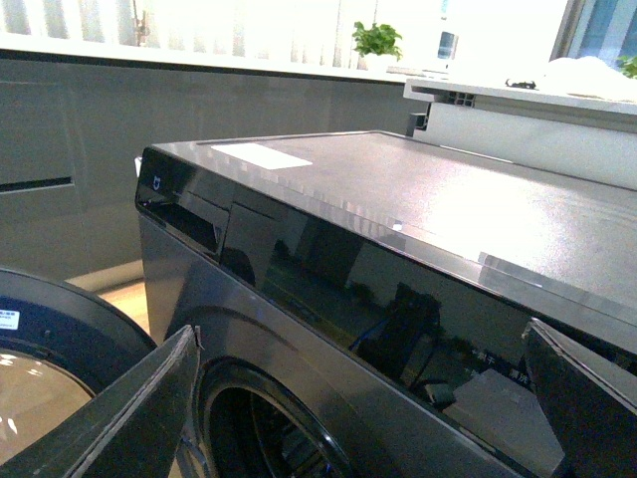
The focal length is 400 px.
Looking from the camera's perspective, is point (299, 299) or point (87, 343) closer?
point (299, 299)

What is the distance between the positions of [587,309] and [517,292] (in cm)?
3.9

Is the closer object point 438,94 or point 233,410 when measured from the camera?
point 233,410

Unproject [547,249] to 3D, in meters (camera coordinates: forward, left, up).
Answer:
(0.316, -0.184, -0.004)

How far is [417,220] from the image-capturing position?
349mm

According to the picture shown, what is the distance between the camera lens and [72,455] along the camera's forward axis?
0.200 feet

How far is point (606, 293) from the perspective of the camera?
24.9 cm

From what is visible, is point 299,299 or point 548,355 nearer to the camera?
point 548,355

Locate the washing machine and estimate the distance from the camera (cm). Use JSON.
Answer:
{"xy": [399, 209], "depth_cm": 37.2}

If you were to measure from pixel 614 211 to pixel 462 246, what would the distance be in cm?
28.7

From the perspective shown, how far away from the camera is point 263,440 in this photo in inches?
22.63

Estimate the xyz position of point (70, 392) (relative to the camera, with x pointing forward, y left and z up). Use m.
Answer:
(0.504, 0.320, -0.191)

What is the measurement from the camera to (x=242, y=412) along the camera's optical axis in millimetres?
563

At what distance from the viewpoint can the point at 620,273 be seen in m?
0.285

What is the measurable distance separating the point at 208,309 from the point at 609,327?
377mm

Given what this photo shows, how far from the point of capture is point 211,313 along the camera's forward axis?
0.455 m

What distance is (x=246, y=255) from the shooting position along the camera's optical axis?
0.388 m

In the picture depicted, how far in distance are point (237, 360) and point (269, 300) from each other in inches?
4.72
